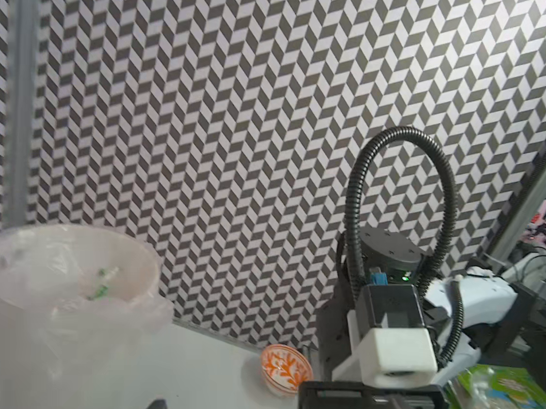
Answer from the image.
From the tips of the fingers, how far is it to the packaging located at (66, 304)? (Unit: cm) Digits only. 30.0
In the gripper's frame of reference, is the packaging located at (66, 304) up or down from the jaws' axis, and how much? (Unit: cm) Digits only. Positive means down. 12.7
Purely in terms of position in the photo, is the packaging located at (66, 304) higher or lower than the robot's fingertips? higher
